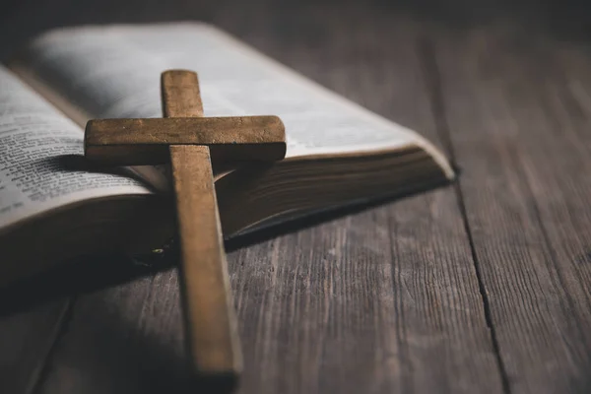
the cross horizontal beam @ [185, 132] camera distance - 41.0 centimeters
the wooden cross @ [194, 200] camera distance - 37.3 centimeters
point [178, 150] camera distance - 40.1 centimeters
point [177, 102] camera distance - 43.8 centimeters
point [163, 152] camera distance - 40.6 centimeters
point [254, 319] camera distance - 38.5 centimeters
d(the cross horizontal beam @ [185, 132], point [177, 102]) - 3.2 centimeters
